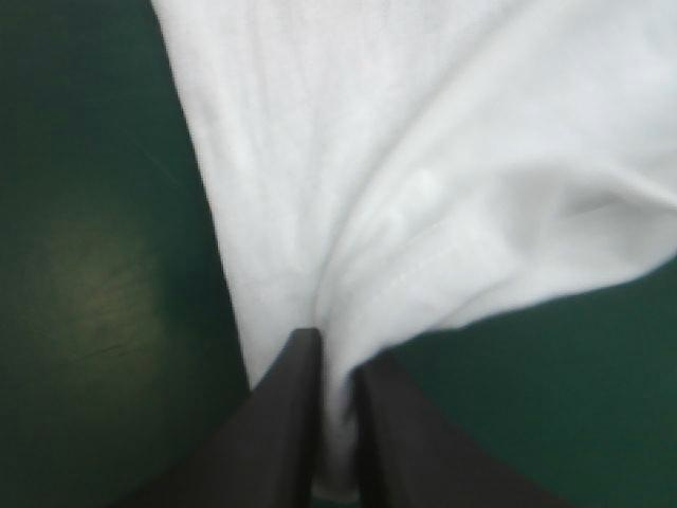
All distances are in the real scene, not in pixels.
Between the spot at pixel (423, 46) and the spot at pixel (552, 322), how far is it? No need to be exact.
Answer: 84 millimetres
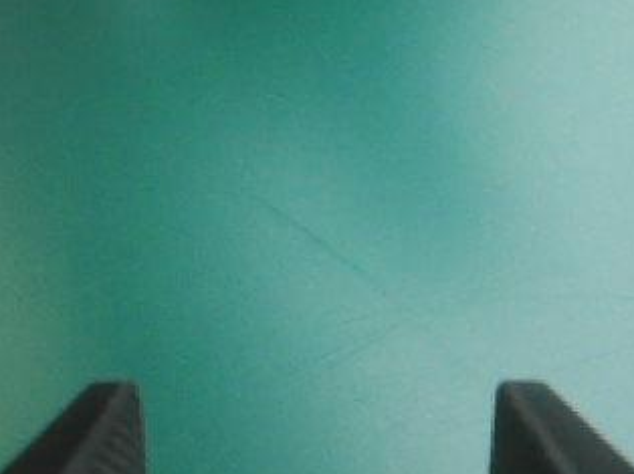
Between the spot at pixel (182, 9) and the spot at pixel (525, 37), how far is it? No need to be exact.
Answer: 184 millimetres
